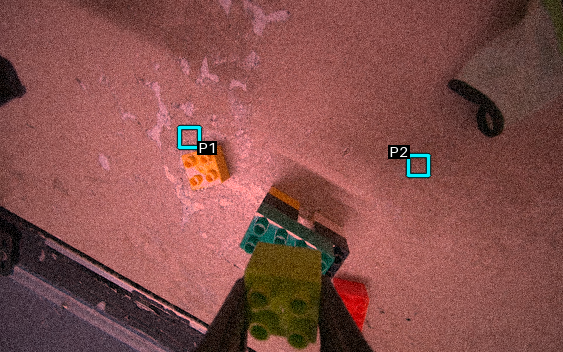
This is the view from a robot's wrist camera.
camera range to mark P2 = 172 mm.
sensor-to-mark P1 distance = 197 mm.
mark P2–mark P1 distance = 213 mm.
